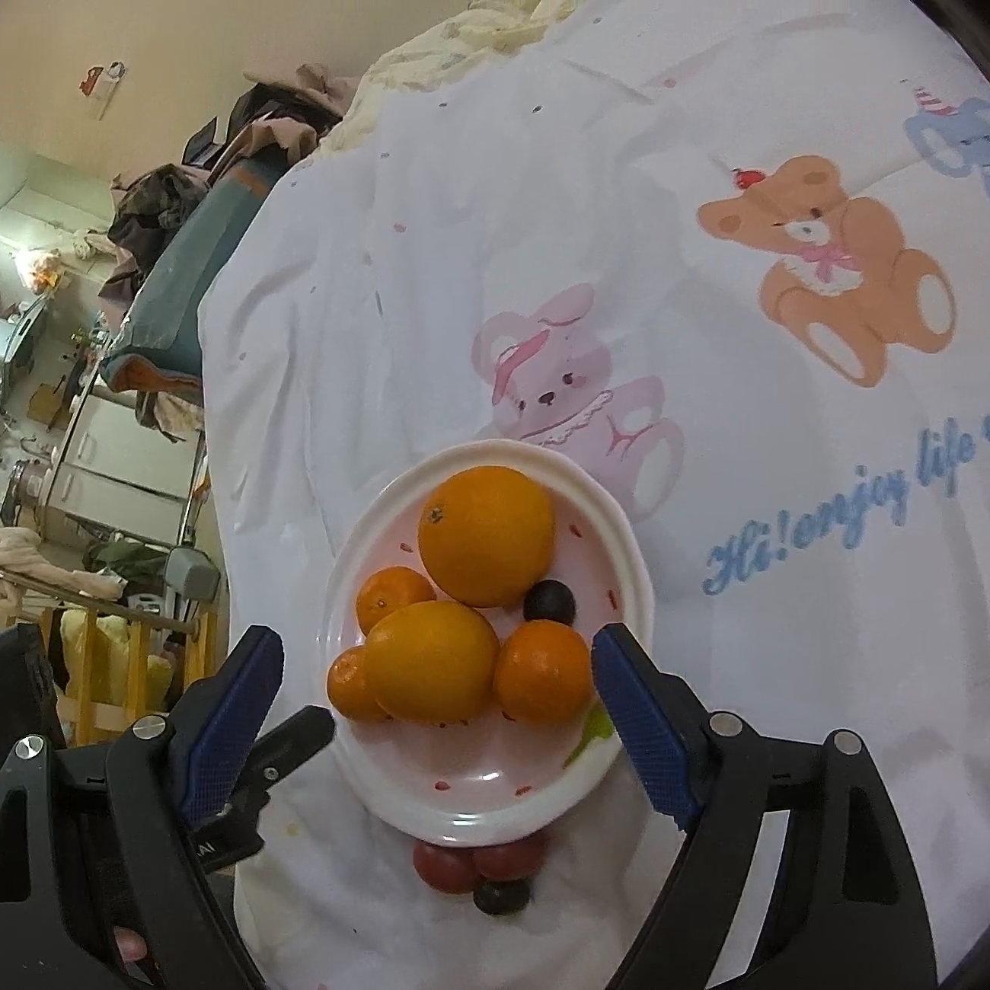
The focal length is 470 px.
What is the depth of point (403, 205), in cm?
34.9
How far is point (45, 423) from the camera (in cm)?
205.6
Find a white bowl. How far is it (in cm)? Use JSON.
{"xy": [487, 781], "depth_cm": 19.2}
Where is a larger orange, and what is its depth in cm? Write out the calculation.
Position in the image: (487, 524)
Opposite edges: (486, 466), (486, 607)
Size in the image = 607 - 466 = 141 px
Actual size ≈ 6.1 cm
Depth = focal length * actual size / size in the image = 470 * 6.1 / 141 = 20.3 cm
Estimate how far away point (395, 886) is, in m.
0.198
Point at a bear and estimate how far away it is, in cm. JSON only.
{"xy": [546, 365], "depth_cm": 23.7}
